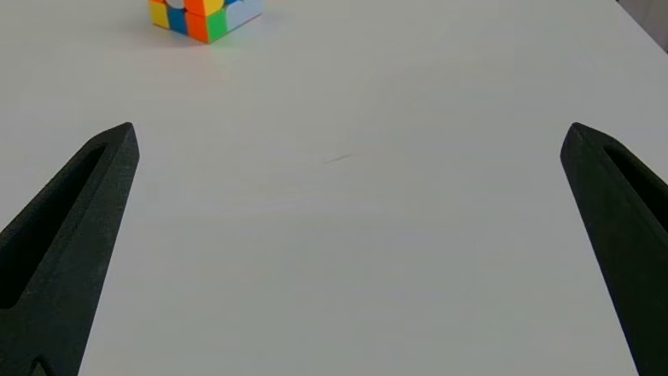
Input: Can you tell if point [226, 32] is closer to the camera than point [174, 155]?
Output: no
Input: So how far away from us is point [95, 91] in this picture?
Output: 0.310 m
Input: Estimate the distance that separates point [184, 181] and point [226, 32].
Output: 0.153 m
